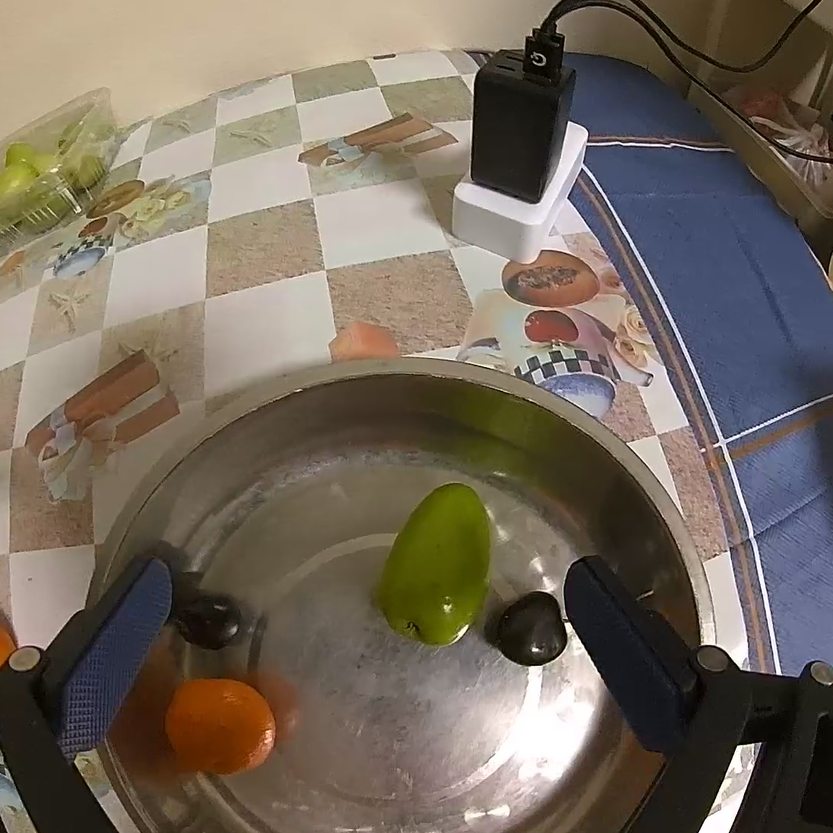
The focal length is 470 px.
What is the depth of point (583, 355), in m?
0.201
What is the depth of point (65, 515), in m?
0.200
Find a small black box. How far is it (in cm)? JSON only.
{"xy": [520, 118], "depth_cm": 15.9}
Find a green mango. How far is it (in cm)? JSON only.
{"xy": [432, 587], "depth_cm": 14.1}
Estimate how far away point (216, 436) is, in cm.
17.2
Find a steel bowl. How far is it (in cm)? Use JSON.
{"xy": [419, 766], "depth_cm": 14.6}
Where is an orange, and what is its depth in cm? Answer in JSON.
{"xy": [220, 728], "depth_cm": 13.0}
